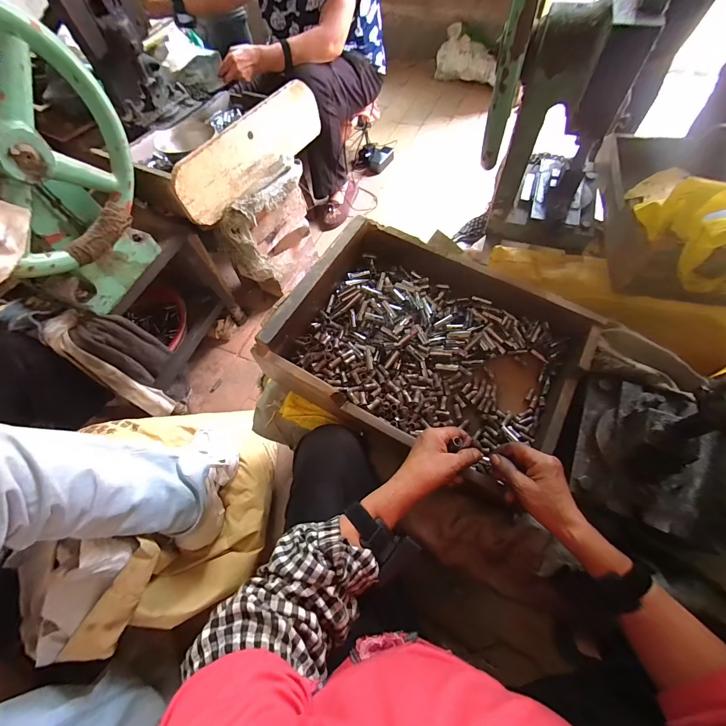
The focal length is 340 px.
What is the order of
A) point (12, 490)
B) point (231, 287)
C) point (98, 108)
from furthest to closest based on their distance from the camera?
1. point (231, 287)
2. point (98, 108)
3. point (12, 490)

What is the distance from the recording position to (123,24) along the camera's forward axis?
0.88 m

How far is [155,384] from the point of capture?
939 mm

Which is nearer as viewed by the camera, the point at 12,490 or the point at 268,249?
the point at 12,490

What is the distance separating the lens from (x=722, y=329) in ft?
2.06

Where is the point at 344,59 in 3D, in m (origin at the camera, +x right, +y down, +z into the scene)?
(-0.061, -1.005, 1.129)

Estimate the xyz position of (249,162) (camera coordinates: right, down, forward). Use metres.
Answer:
(-0.293, -0.516, 0.880)

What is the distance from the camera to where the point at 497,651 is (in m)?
0.73

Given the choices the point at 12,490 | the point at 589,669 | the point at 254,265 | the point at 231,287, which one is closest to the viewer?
the point at 12,490

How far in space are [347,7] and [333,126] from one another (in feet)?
1.01

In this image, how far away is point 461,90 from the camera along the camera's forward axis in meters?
1.63

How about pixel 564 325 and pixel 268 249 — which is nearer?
pixel 564 325

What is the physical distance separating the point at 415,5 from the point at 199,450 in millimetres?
2300

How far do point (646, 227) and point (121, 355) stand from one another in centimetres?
112.4

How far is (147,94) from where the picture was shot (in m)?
0.99

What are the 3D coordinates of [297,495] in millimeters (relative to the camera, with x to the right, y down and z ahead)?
(-95, 191, 492)

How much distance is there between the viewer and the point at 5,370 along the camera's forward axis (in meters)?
0.66

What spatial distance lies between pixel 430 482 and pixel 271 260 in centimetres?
83.7

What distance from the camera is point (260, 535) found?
2.260 ft

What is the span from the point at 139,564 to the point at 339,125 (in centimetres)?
141.6

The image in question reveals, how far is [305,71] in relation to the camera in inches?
41.62

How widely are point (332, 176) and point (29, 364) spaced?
1.08 meters

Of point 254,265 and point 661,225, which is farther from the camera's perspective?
point 254,265
